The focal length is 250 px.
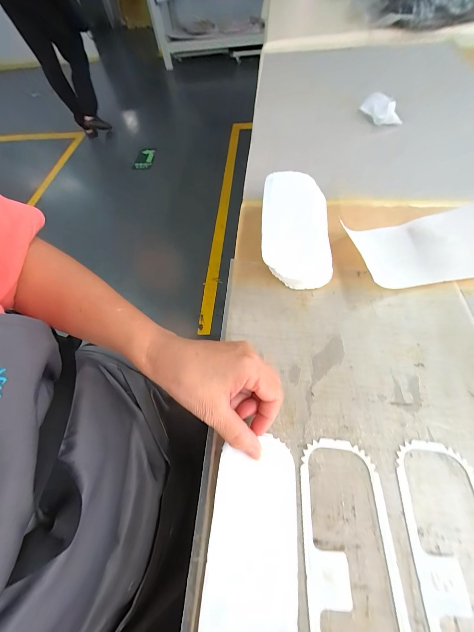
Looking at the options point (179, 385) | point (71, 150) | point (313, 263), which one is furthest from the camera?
point (71, 150)

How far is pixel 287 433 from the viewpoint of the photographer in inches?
9.76

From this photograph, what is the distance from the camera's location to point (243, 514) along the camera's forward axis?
217mm

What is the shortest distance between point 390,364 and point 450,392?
0.189 ft

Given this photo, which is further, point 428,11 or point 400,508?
point 428,11

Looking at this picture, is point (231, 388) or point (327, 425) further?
point (327, 425)

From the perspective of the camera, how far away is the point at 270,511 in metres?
0.21

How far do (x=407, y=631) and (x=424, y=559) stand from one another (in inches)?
1.80

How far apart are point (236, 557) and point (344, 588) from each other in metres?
0.08

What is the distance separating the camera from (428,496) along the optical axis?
8.53 inches

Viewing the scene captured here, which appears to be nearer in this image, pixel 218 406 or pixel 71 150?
pixel 218 406

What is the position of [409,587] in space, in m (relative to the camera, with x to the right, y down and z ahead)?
(0.130, 0.205, 0.192)

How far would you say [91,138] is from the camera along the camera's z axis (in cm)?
204.3

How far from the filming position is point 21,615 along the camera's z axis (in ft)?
0.53

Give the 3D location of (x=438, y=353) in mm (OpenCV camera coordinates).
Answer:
(221, 41, 279)

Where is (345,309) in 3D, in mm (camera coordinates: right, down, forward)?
(136, -8, 317)

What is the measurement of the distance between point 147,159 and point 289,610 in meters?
2.36

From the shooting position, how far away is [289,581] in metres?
0.19

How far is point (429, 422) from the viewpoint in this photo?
0.24m

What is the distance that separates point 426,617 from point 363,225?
1.344ft

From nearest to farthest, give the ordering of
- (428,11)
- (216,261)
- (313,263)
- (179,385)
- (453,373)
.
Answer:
(179,385)
(453,373)
(313,263)
(428,11)
(216,261)

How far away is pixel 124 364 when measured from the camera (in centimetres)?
36.9
